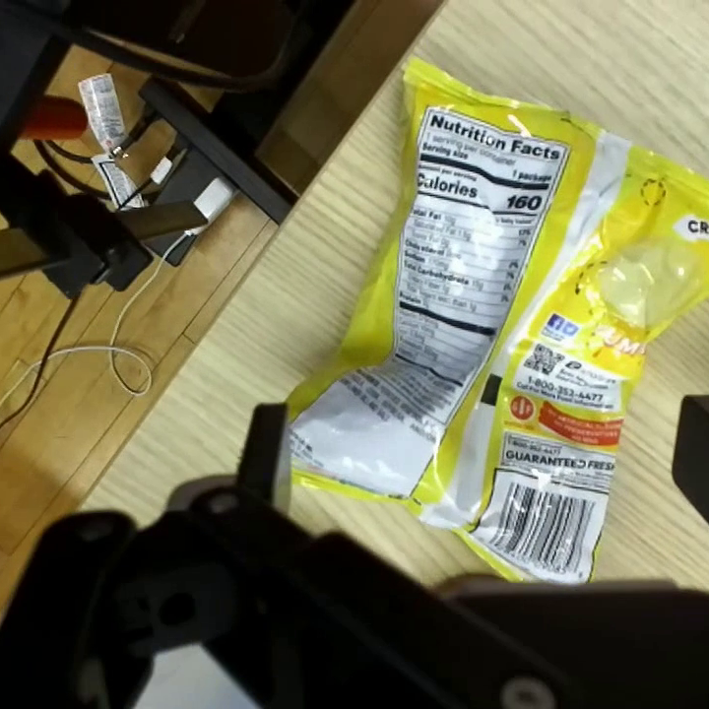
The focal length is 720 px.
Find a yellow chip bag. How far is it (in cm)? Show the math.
Pixel: (562, 239)
Edge pixels: (427, 521), (602, 130)
Size in pixels = √((602 - 427)² + (521 - 130)²) = 428 px
True size ≈ 14.2 cm
Depth = focal length × true size / size in pixels = 720 × 14.2 / 428 = 23.9 cm
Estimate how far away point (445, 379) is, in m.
0.23
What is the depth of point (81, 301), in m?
1.18
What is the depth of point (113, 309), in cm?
117.3
